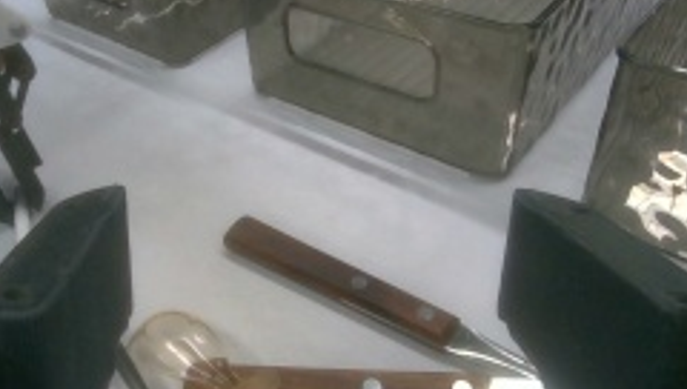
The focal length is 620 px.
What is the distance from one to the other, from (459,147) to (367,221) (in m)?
0.054

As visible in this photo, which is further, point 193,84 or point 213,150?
point 193,84

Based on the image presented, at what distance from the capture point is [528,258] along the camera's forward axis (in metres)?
0.097

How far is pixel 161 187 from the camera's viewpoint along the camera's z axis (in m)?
0.292

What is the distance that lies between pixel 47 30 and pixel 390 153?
27.9cm

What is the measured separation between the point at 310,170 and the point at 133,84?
0.458 ft

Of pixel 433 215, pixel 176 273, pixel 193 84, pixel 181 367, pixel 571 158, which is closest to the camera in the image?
pixel 181 367

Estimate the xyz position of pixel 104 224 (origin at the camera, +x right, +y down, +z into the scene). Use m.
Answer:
(-0.033, 0.004, 0.083)

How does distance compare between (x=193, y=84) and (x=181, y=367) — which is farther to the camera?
(x=193, y=84)

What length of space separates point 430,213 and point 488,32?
7.8 cm

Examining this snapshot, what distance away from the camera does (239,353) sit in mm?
223

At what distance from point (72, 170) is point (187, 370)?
0.147m

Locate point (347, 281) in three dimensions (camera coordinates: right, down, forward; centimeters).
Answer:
(0.1, 3.2, 23.5)

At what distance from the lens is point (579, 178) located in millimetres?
291

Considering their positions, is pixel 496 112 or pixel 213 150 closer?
pixel 496 112

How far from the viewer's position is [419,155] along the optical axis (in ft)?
1.000

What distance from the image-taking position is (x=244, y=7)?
31.5cm

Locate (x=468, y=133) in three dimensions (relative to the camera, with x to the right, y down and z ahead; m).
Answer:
(0.053, -0.027, 0.278)

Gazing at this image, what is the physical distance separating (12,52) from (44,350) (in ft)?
0.732

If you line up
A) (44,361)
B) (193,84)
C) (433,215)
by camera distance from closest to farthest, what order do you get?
(44,361), (433,215), (193,84)

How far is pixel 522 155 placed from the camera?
0.969 ft

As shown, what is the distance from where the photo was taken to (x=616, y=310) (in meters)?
0.079

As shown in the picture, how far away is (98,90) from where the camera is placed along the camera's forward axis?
361 mm
